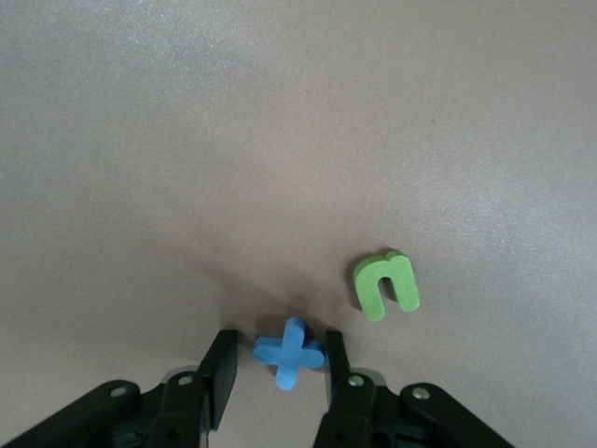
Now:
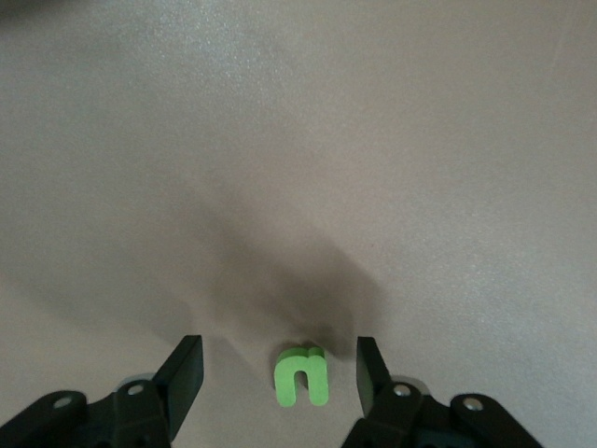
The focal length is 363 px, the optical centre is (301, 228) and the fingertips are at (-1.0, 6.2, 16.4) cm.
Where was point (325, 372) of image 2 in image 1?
[411, 273]
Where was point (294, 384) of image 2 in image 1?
[379, 293]
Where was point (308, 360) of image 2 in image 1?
[390, 264]
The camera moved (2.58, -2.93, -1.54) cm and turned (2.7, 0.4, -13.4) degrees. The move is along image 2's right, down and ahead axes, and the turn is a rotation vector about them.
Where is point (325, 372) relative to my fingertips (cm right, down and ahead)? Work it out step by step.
Same point in image 1: (411, 273)
Lens distortion: small
Without the rotation = (411, 273) rotated by (-2.7, -0.4, 13.4) degrees = (394, 314)
Shift in x = 394 − 325 = 69 px
Pixels from centre = 394 − 301 = 93 px
Depth = (focal length × move right − pixels from centre × move ahead) ÷ shift = (363 × 2.58 − 93 × (-1.54)) ÷ 69 = (936.54 − (-143.22)) ÷ 69 = 1079.76 ÷ 69 = 15.6 cm
Right of the camera = (x − centre x) × depth ÷ focal length = (325 − 301) × 15.6 ÷ 363 = 1.0 cm
Down from the camera = (y − centre y) × depth ÷ focal length = (372 − 228) × 15.6 ÷ 363 = 6.2 cm
Offset = (right, down, depth) − fingertips = (1.0, 6.2, 15.6) − (-1.0, 6.2, 16.4) = (2.0, 0.0, -0.8) cm
Between the fingers? maybe
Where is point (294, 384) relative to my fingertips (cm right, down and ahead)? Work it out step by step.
Same point in image 1: (379, 293)
Lens distortion: small
Without the rotation = (379, 293) rotated by (-2.7, -0.4, 13.4) degrees = (358, 327)
Shift in x = 358 − 294 = 64 px
Pixels from centre = 358 − 301 = 57 px
Depth = (focal length × move right − pixels from centre × move ahead) ÷ shift = (363 × 2.58 − 57 × (-1.54)) ÷ 64 = (936.54 − (-87.78)) ÷ 64 = 1024.32 ÷ 64 = 16.0 cm
Right of the camera = (x − centre x) × depth ÷ focal length = (294 − 301) × 16.0 ÷ 363 = -0.3 cm
Down from the camera = (y − centre y) × depth ÷ focal length = (384 − 228) × 16.0 ÷ 363 = 6.9 cm
Offset = (right, down, depth) − fingertips = (-0.3, 6.9, 16.0) − (-1.0, 6.2, 16.4) = (0.7, 0.7, -0.4) cm
Between the fingers? yes
